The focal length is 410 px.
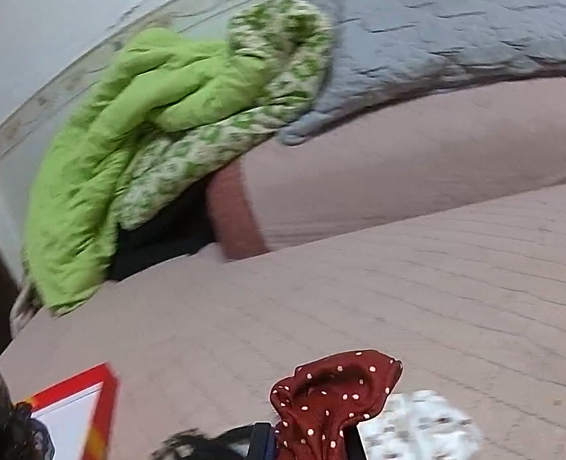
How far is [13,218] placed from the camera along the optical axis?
119.2 centimetres

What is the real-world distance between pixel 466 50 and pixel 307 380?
0.666 metres

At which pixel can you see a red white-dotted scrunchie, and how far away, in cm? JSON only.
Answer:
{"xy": [328, 410], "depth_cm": 11.6}

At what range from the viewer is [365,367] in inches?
5.21

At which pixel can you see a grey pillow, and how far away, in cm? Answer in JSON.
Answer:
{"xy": [446, 8], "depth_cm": 61.8}

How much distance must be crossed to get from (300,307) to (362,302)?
0.076 meters

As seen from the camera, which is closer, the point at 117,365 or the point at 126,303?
the point at 117,365

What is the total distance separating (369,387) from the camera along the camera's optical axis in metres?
0.124

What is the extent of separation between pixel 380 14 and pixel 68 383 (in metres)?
0.754

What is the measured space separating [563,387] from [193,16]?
40.10 inches

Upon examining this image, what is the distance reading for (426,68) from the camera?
0.613 metres

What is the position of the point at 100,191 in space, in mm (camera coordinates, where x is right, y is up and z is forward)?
(-378, 96, 785)

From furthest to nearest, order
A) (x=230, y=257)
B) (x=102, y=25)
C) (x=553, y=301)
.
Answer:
(x=102, y=25) > (x=230, y=257) > (x=553, y=301)

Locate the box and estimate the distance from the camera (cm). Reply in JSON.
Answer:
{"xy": [91, 443], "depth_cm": 29.2}

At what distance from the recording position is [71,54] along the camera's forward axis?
37.99 inches

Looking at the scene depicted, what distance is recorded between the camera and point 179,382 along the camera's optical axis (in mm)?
392

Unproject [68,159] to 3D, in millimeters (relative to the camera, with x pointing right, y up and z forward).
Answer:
(-485, 187, 828)

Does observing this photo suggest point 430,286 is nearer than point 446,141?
Yes

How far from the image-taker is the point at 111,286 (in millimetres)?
764

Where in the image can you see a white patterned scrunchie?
(423,443)

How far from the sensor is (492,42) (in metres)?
0.585

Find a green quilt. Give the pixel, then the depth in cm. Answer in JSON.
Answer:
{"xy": [150, 120], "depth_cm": 79.7}
